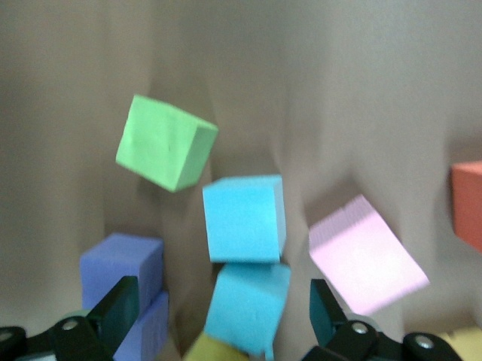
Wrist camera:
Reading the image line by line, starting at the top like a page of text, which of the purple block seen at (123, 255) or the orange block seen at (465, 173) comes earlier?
the orange block
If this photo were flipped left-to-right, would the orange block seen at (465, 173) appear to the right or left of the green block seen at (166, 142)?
left
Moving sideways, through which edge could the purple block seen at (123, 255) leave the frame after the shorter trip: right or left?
left
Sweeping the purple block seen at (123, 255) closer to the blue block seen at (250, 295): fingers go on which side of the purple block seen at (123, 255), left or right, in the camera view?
left
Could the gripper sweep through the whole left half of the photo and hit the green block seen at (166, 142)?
yes
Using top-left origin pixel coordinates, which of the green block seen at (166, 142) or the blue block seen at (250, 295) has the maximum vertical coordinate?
the blue block
